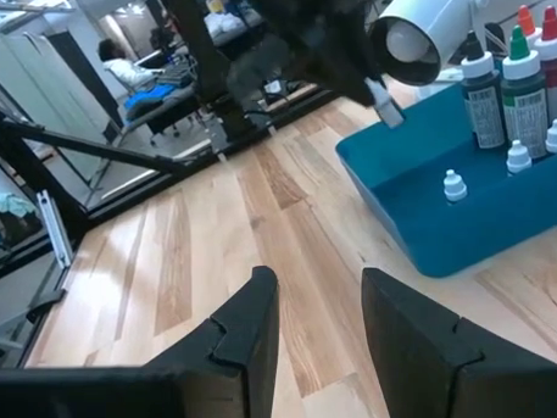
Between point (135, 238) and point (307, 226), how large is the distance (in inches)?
12.85

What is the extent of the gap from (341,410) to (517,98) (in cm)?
29.5

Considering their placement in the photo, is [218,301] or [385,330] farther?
[218,301]

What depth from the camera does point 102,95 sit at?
14.558ft

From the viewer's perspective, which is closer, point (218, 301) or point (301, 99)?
point (218, 301)

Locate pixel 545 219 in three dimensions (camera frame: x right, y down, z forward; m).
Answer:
(0.202, 0.008, 0.293)

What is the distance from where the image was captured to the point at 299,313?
1.137ft

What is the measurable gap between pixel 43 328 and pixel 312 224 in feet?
1.296

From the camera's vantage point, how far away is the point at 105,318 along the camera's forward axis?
1.578 feet

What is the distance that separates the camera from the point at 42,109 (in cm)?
398.4

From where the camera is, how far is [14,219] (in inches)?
154.62

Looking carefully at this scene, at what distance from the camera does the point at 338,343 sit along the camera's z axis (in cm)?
30.3

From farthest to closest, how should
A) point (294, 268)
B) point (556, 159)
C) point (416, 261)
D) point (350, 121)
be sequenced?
point (350, 121)
point (294, 268)
point (416, 261)
point (556, 159)

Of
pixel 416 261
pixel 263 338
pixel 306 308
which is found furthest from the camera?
pixel 306 308

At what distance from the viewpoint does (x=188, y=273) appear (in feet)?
1.588

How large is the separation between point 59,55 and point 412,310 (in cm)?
502.3

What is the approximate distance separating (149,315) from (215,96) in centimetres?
41.4

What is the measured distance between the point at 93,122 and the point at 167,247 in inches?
176.59

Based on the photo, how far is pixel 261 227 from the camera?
497 mm

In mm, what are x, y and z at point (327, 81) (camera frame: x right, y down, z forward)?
(41, -107, 332)

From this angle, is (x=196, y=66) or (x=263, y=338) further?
(x=196, y=66)

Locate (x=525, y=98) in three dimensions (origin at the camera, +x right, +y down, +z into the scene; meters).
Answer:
(0.213, -0.095, 0.335)

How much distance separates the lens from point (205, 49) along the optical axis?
2.104ft
